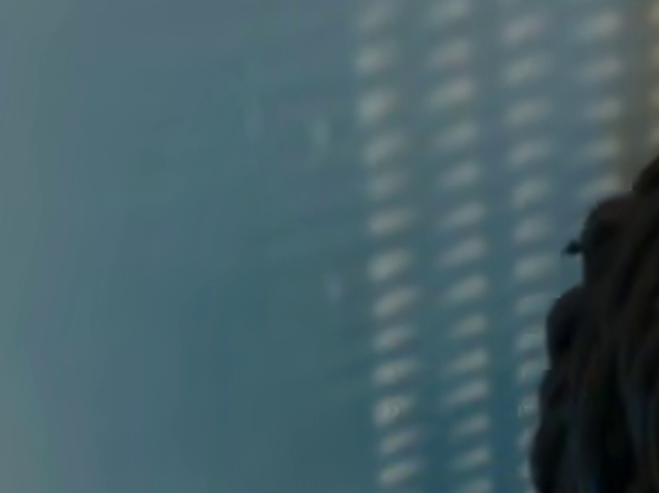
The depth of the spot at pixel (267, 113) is 5.6 inches.
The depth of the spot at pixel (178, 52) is 5.3 inches.
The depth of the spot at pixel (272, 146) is 5.7 inches.
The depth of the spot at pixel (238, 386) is 6.2 inches.
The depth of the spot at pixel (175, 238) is 5.6 inches.
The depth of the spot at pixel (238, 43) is 5.4 inches.
